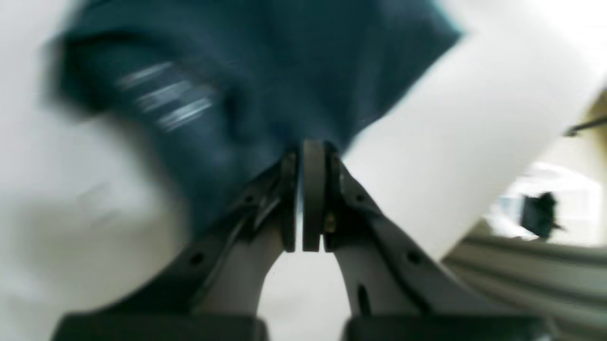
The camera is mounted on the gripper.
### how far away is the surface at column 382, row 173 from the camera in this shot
20.8cm from the camera.

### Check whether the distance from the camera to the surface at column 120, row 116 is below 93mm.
no

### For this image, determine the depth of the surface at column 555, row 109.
The depth is 23.7cm.

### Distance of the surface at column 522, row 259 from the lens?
24.2cm from the camera.

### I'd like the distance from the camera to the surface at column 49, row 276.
Depth: 14.9cm.

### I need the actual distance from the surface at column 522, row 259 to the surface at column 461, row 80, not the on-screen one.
Close to 17.8cm.

